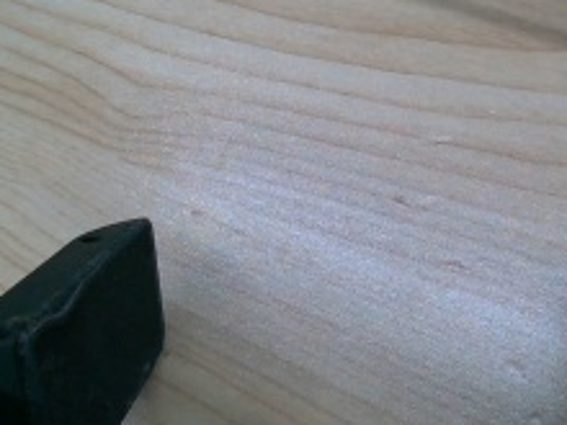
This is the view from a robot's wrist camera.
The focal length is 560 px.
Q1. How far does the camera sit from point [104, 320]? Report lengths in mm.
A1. 77 millimetres

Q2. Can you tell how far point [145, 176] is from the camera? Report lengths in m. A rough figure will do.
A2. 0.12 metres

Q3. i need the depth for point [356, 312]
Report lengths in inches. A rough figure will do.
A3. 4 inches

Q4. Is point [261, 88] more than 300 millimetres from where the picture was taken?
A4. no

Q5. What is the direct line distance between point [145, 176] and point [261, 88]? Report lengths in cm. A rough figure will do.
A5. 3 centimetres

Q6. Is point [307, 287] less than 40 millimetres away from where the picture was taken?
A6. no

